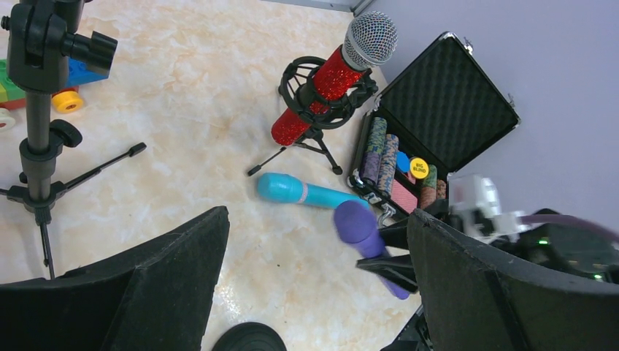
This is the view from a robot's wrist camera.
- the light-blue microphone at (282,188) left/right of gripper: left
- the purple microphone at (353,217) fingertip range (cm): 20.8
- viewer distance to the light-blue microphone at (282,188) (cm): 47.1
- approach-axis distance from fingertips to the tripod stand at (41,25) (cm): 4.4
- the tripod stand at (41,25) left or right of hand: left
